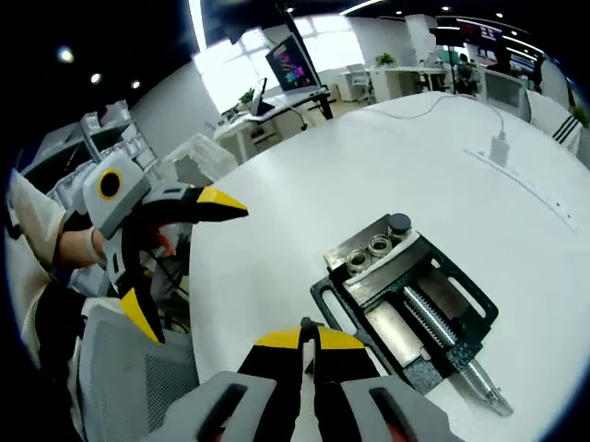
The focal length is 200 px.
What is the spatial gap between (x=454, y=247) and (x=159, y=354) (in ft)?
1.279

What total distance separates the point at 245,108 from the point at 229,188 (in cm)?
279.2

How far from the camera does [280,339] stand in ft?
0.272

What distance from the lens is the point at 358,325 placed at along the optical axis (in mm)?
156

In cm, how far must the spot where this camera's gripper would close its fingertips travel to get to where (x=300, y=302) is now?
7.6

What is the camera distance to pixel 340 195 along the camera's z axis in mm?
294

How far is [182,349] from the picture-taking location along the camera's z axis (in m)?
0.198

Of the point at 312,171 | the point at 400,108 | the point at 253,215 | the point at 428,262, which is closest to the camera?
the point at 428,262

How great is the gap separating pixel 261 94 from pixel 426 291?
0.729 m

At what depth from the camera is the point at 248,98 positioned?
2.376 m

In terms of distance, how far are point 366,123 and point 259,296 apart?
1.697 feet

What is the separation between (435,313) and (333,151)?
387mm

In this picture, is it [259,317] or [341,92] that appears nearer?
[259,317]

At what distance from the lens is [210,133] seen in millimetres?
3420

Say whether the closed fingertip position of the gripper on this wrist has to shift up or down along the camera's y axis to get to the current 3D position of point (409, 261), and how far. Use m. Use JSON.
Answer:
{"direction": "up", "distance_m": 0.040}

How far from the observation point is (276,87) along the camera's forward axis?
3.015 meters

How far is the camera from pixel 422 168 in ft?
0.902

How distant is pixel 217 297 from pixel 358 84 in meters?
4.366

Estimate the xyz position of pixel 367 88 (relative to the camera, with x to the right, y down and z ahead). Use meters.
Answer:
(1.266, -2.987, 3.040)

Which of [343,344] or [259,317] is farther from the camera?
[259,317]

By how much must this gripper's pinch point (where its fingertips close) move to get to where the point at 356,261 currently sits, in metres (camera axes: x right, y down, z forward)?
(0.038, -0.040, 0.032)

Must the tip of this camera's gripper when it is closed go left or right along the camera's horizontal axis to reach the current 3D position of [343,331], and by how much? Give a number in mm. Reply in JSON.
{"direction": "right", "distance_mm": 31}

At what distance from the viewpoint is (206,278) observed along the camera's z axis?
278 millimetres

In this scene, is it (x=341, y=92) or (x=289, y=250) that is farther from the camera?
(x=341, y=92)

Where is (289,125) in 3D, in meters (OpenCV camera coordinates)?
(-0.229, -1.609, 2.563)

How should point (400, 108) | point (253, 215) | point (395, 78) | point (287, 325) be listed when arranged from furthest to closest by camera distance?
point (395, 78) > point (400, 108) > point (253, 215) > point (287, 325)

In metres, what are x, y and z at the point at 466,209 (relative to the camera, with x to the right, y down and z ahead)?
(0.213, -0.033, 0.194)
